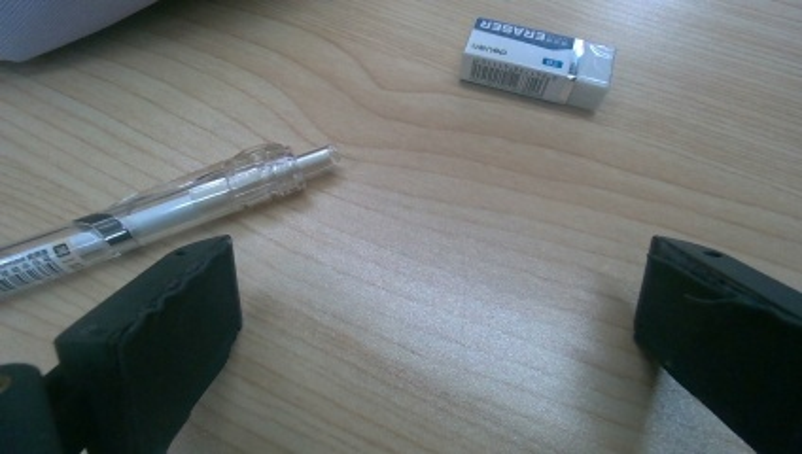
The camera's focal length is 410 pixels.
Prompt: Please, the length of the white eraser at (530, 61)? Measure in m.
Response: 0.043 metres

Prompt: How wide do my fingers need to spread to hold the white eraser at (530, 61)? Measure in m.
Response: 0.019 metres

Prompt: At what distance from the camera does the pen at (263, 174) appear? Measure in m.
Response: 0.105 metres

